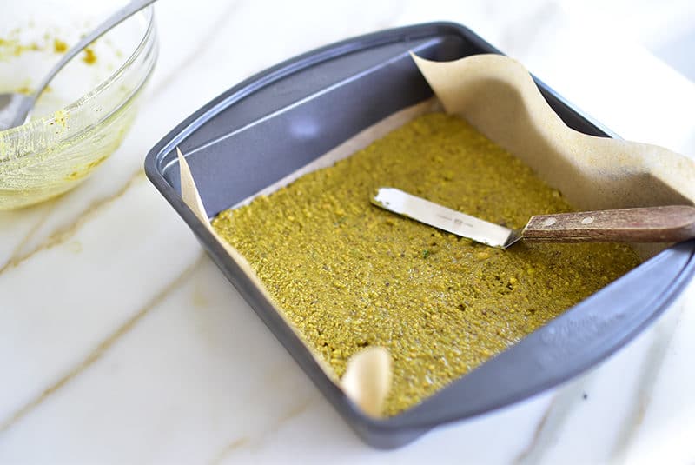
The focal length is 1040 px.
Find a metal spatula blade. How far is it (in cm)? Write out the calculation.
Location: (445, 217)
Endpoints: (373, 196), (516, 240)
Apparent size = √((516 - 373)² + (240 - 196)²) = 150 px
True size ≈ 9.3 cm
Distance from the camera = focal length · true size / apparent size = 1040 · 9.3 / 150 = 64.5 cm
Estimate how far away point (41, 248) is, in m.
0.67
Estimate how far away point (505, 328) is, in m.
0.59
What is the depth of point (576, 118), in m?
0.63
